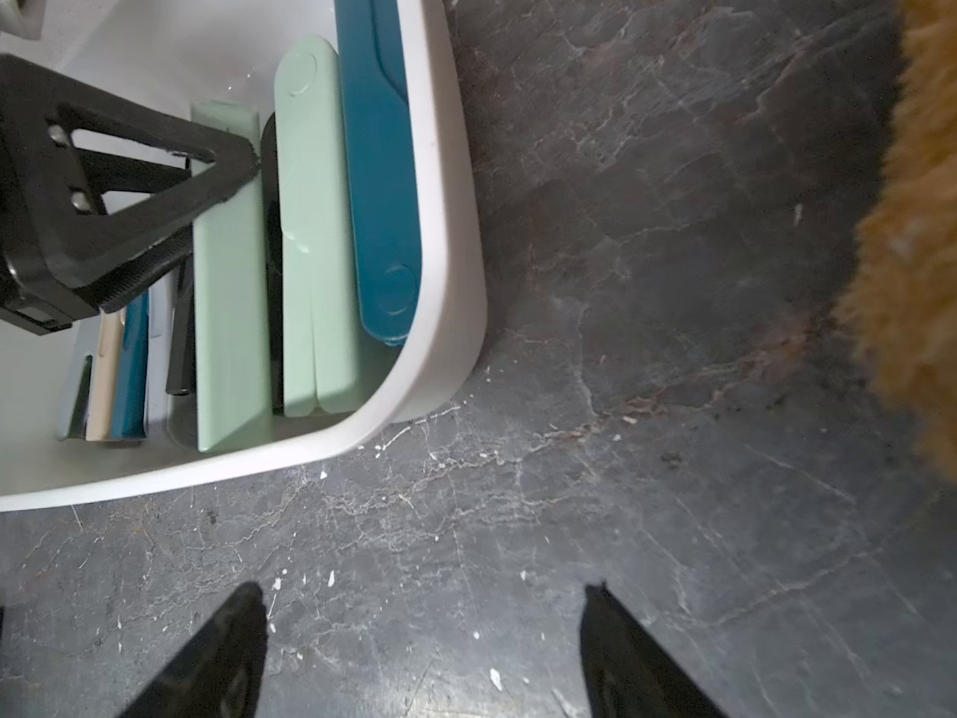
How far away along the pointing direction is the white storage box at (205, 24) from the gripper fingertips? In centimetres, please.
roughly 23.7 cm
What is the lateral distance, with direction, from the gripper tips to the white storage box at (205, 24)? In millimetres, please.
127 mm to the left
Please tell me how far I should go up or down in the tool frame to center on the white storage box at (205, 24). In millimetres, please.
128 mm up
